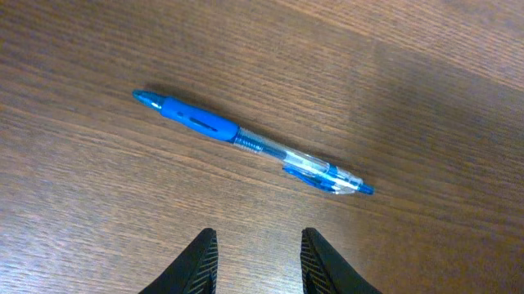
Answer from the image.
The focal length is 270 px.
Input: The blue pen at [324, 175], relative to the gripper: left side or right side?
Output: right
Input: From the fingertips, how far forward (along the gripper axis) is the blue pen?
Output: 2.3 inches
